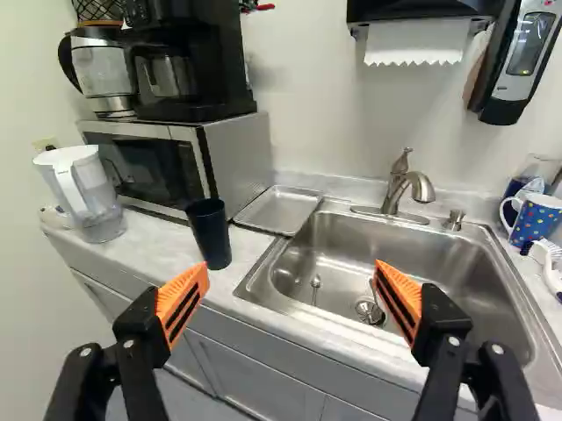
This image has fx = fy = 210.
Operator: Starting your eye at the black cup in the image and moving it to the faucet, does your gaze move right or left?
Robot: right
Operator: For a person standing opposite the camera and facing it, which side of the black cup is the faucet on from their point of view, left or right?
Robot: left
